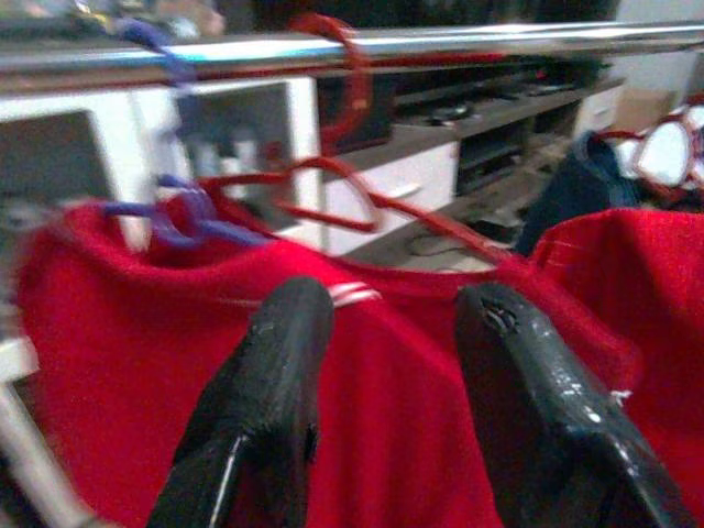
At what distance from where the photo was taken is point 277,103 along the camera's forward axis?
0.856m

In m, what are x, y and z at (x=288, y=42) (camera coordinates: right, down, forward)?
(-0.033, -0.110, 0.221)

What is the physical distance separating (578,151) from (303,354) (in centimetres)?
46.3

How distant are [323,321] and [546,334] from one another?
43mm

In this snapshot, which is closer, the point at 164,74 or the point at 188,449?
the point at 188,449

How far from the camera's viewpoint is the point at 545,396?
62 mm

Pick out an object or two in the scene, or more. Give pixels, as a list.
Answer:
- bare red plastic hanger [342, 165]

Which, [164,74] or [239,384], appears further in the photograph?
[164,74]

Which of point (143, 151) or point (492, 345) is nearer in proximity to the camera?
point (492, 345)

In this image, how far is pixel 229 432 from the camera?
2.30 inches

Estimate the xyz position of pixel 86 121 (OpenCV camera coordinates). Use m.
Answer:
(-0.397, -0.209, 0.655)

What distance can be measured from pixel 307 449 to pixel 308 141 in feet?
2.862

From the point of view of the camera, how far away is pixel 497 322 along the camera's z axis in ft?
0.248

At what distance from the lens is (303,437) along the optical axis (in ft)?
0.221

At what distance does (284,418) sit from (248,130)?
0.873 m

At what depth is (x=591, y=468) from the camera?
0.186 feet

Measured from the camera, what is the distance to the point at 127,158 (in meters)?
0.701

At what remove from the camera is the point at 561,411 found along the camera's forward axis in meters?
0.059
